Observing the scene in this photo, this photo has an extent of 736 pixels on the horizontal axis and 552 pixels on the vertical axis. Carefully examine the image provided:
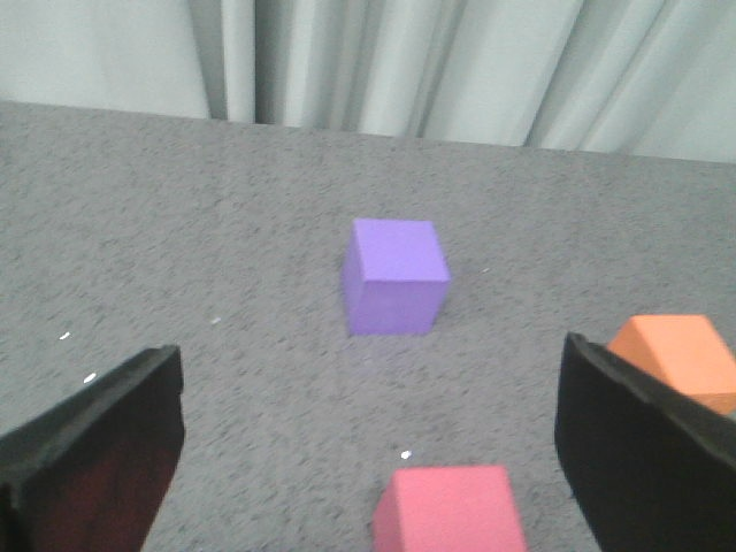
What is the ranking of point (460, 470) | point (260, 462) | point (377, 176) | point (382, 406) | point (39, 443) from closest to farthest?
point (39, 443) < point (460, 470) < point (260, 462) < point (382, 406) < point (377, 176)

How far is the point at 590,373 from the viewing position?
0.092 m

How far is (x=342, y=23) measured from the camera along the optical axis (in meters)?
0.549

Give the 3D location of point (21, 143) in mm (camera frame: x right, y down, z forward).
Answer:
(-302, -93, 495)

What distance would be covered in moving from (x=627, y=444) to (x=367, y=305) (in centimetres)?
30.9

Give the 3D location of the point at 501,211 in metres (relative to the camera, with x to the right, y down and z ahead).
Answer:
(0.130, -0.038, 0.550)

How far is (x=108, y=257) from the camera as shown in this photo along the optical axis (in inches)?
16.66

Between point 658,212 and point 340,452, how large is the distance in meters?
0.440

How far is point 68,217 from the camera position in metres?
0.443

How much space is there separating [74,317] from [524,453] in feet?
1.019

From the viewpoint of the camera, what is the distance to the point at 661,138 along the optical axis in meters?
0.694

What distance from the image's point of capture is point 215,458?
1.083ft

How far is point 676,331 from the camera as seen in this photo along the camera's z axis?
1.266 feet

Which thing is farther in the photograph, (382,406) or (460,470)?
(382,406)

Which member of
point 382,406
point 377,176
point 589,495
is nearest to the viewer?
point 589,495

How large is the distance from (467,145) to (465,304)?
0.237m

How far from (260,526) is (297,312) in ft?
0.493

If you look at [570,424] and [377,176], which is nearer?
[570,424]

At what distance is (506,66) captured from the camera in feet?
1.910

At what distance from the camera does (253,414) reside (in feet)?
1.160

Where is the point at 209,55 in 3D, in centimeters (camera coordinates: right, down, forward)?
(-15.4, -18.9, 55.0)

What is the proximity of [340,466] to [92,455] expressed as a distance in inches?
11.30

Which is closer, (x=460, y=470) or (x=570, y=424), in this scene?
(x=570, y=424)
